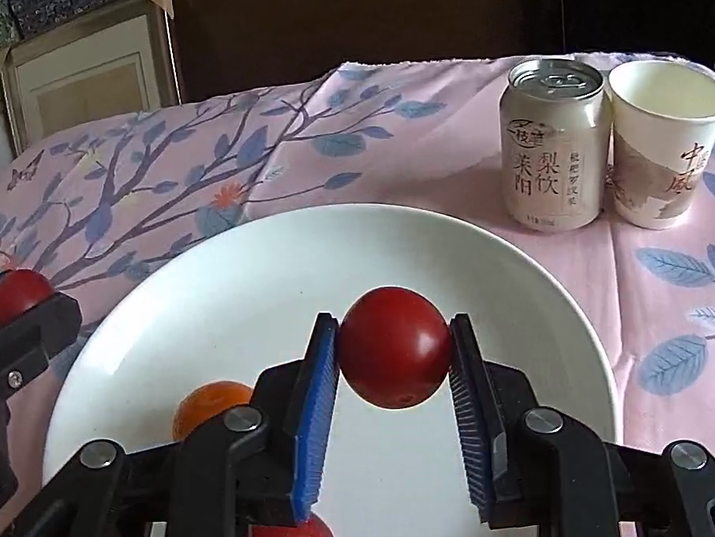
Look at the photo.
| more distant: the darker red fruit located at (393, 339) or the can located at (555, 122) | can |
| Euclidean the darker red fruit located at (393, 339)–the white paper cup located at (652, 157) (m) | 0.195 |
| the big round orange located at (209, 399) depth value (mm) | 177 |
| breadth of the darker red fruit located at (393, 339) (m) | 0.029 |
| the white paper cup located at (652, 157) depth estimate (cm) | 23.4 |
